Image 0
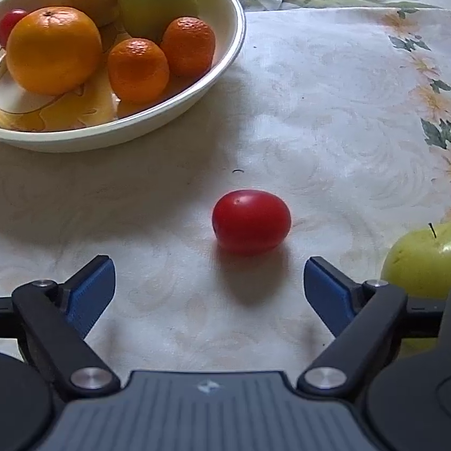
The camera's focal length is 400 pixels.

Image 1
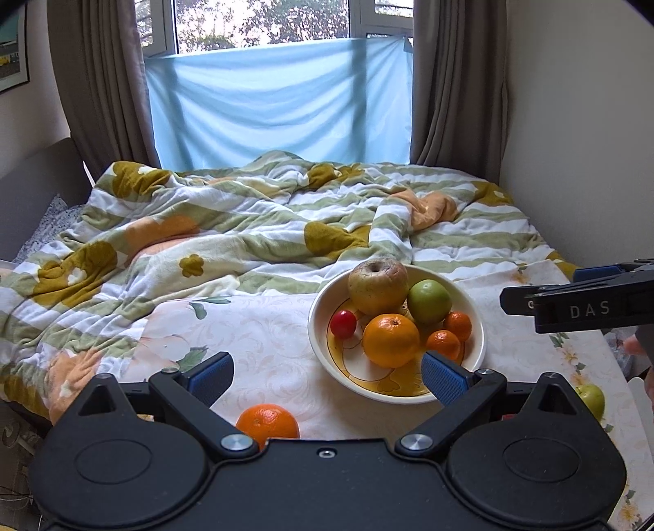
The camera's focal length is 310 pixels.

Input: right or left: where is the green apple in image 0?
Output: Right.
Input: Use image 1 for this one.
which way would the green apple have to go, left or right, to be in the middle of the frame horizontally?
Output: Left.
